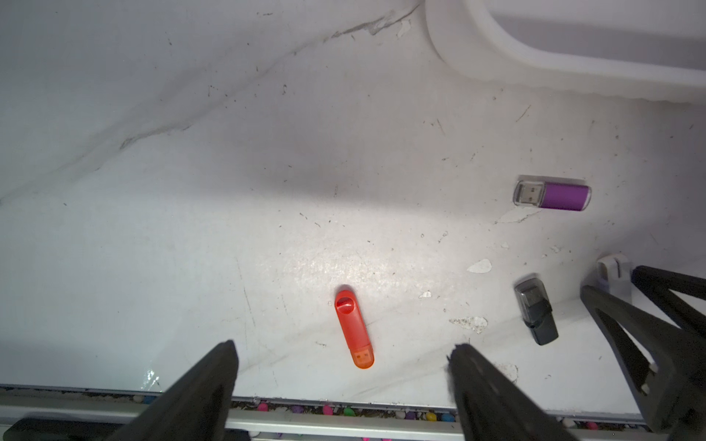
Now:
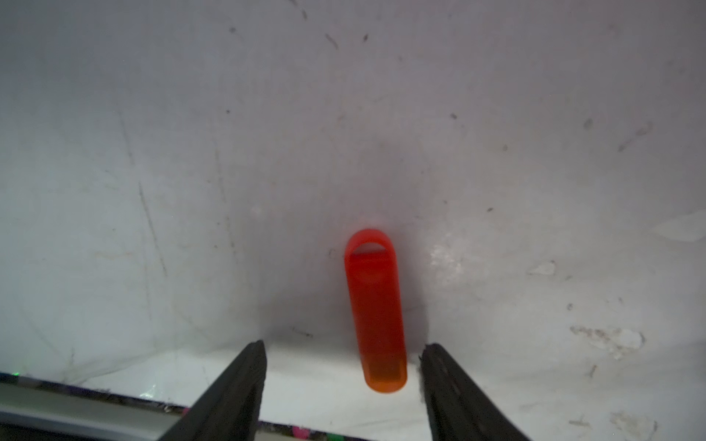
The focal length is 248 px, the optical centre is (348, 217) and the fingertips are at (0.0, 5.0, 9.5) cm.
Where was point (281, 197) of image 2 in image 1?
[304, 282]
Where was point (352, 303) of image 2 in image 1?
[341, 324]
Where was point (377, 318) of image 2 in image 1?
[353, 329]
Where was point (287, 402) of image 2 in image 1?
[318, 385]
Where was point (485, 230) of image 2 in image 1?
[394, 282]
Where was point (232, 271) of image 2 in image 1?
[285, 318]
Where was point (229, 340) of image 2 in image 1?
[285, 354]
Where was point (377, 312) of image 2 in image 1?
[353, 327]
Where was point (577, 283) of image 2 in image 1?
[443, 298]
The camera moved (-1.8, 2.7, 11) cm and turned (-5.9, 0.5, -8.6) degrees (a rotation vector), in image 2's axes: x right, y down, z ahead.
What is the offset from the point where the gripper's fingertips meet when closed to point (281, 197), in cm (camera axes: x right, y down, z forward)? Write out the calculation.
Same point in image 1: (304, 282)
Lens distortion: small, but non-square pixels can throw off triangulation
Depth by eye ≈ 8.0 cm
Right of the camera = (x - centre x) × depth / focal length = (281 - 348) × 8.0 / 248 = -2.2 cm
Down from the camera = (y - centre y) × depth / focal length = (197 - 217) × 8.0 / 248 = -0.6 cm
Offset = (right, down, depth) - fingertips = (-2.2, -0.6, 8.0) - (0.0, 5.0, 9.5) = (-2.2, -5.6, -1.5) cm
Between the fingers? no
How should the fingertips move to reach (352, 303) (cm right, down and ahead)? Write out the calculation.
Same point in image 1: (341, 324)
Lens distortion: small, but non-square pixels can throw off triangulation
Depth by eye ≈ 8.7 cm
Right of the camera ≈ 0.1 cm
Down from the camera ≈ 2.8 cm
Offset = (right, down, depth) - fingertips = (0.1, 2.8, 8.7) - (0.0, 5.0, 9.5) = (0.1, -2.2, -0.8) cm
Between the fingers? no
